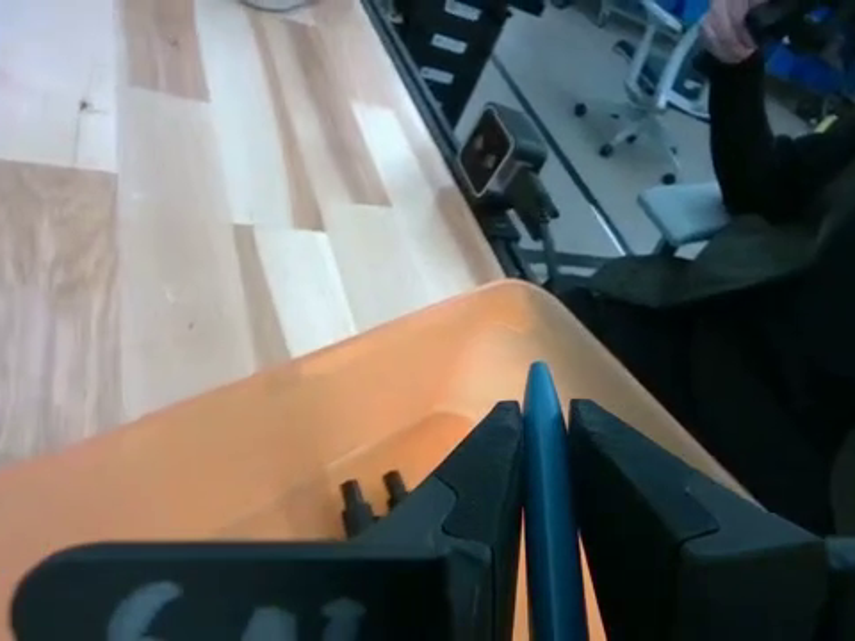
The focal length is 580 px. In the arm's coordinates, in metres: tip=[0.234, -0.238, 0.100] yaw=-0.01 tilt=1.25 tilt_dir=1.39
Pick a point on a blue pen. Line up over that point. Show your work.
Blue pen: pixel (540, 428)
Spot straight below the gripper: (541, 426)
Offset right in the image ≈ -0.005 m
Offset up in the image ≈ -0.008 m
Image right, in the arm's axes = (cos(yaw), sin(yaw)) = (cos(-0.01), sin(-0.01)) = (1.000, -0.010)
Image up, in the arm's axes = (-sin(yaw), cos(yaw)) = (0.010, 1.000)
Move = offset right * image right + offset up * image up = -0.005 * (1.000, -0.010) + (-0.008) * (0.010, 1.000) = (-0.005, -0.008) m
New position = tip + move = (0.234, -0.238) + (-0.005, -0.008) = (0.229, -0.246) m
Length of the move = sqrt((-0.005)^2 + (-0.008)^2) = 0.009 m
Lined up before the move (within 0.02 m)? 0.009 < 0.02, so yes
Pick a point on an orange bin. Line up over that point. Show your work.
Orange bin: pixel (269, 444)
Spot straight below the gripper: (541, 426)
Offset right in the image ≈ -0.042 m
Offset up in the image ≈ 0.038 m, after correcting for the viewing angle (in raw pixels, the point is below the landing spot)
Image right, in the arm's axes = (cos(yaw), sin(yaw)) = (cos(-0.01), sin(-0.01)) = (1.000, -0.010)
Image up, in the arm's axes = (-sin(yaw), cos(yaw)) = (0.010, 1.000)
Move = offset right * image right + offset up * image up = -0.042 * (1.000, -0.010) + 0.038 * (0.010, 1.000) = (-0.042, 0.038) m
New position = tip + move = (0.234, -0.238) + (-0.042, 0.038) = (0.192, -0.200) m
Length of the move = sqrt((-0.042)^2 + 0.038^2) = 0.057 m
Lined up before the move (within 0.02 m)? 0.057 >= 0.02, so no
